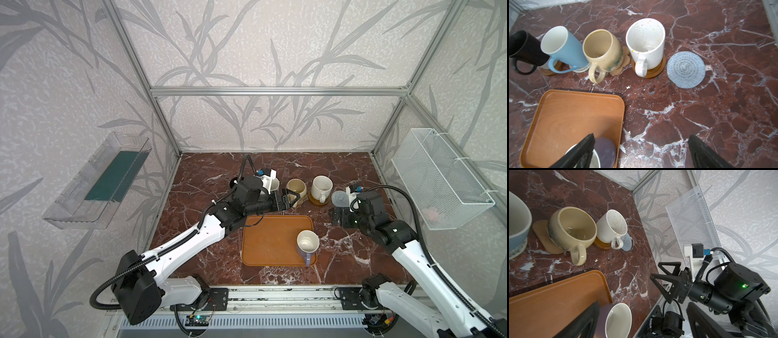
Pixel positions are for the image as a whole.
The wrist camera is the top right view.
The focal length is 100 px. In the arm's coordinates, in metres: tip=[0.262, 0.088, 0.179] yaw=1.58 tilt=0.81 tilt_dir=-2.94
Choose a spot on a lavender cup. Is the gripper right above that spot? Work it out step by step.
Lavender cup: pixel (603, 151)
Where the gripper would land: (651, 125)
Gap right in the picture ≈ -0.096 m
Gap up in the picture ≈ -0.043 m
Picture right, in the arm's axes = (cos(yaw), sin(yaw)) = (cos(1.58), sin(1.58)) = (-0.009, 1.000)
Picture up, in the arm's axes = (-sin(yaw), cos(yaw)) = (-1.000, -0.009)
Move = gap right × picture right + gap up × picture up = -0.096 × (-0.009, 1.000) + (-0.043) × (-1.000, -0.009) = (0.044, -0.096) m
Target = tip + move = (0.262, 0.088) + (0.044, -0.096) = (0.306, -0.008) m
Distance to move = √(0.044² + (-0.096)²) = 0.106 m
Lined up (within 0.02 m)? 0.106 ≥ 0.02, so no
